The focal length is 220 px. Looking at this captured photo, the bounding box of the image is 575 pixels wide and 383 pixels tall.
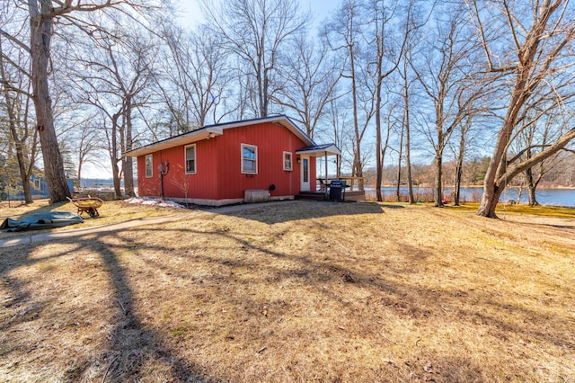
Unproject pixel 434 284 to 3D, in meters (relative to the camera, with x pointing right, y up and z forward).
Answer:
(1.82, -1.15, 2.72)

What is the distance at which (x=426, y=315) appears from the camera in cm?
209

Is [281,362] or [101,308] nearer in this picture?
[281,362]

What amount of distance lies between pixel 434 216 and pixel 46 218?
429 inches

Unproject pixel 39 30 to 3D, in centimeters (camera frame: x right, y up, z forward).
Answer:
(-1045, 681, 930)

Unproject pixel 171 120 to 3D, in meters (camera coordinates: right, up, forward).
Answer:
(-9.62, 5.91, 18.22)

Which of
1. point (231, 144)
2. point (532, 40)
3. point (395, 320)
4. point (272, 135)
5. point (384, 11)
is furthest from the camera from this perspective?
point (384, 11)

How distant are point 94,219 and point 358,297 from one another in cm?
787

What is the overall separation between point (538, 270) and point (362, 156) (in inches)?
1143

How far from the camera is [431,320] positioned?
2.01 m

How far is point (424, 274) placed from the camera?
3002mm

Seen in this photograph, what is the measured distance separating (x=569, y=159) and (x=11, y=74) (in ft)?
139

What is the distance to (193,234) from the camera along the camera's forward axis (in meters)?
4.52

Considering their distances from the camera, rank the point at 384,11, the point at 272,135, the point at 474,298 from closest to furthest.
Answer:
the point at 474,298
the point at 272,135
the point at 384,11

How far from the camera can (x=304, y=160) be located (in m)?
12.2

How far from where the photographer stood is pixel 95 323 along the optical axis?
1.89 meters

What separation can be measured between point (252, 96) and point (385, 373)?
22.9 metres

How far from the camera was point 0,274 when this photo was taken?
113 inches

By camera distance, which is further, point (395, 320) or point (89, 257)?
point (89, 257)

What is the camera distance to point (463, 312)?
214 centimetres

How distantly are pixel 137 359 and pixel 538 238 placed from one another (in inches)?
302

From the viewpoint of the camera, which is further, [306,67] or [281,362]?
[306,67]

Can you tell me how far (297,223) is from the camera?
5496 millimetres
